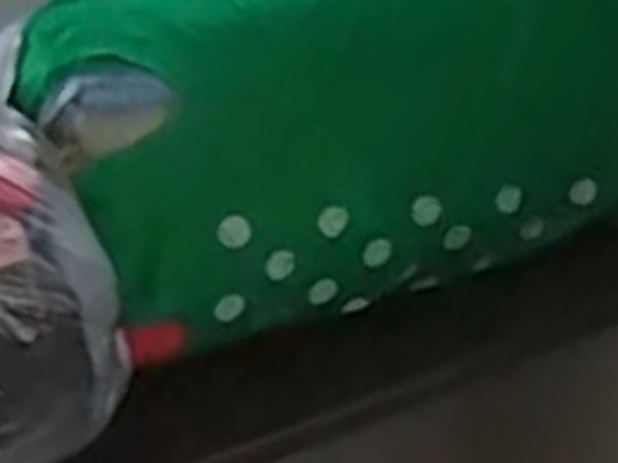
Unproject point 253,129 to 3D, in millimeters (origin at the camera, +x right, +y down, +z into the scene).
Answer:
(-30, -54, 754)

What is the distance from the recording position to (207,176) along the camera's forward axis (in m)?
0.75

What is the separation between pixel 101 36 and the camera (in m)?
0.76

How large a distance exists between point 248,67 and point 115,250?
121mm

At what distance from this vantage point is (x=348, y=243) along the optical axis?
0.80 meters

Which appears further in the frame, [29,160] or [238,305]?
[238,305]

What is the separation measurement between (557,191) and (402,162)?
0.374 ft

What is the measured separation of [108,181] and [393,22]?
0.622 feet

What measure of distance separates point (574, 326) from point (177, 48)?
1.904 ft

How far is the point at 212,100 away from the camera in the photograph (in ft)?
2.45

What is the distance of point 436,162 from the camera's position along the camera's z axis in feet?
2.65

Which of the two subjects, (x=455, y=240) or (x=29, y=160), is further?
(x=455, y=240)

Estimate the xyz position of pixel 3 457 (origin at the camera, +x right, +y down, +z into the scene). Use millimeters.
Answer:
(-145, 108, 676)

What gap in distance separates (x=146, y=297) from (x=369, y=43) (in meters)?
0.19

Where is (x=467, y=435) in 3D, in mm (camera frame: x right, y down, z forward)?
(139, 179, 1224)

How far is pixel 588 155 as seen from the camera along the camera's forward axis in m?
0.85

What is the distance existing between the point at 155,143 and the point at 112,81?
0.04 m

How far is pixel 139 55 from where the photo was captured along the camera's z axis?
736 mm

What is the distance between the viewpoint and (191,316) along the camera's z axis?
29.99 inches

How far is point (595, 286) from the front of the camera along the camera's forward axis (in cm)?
116.7
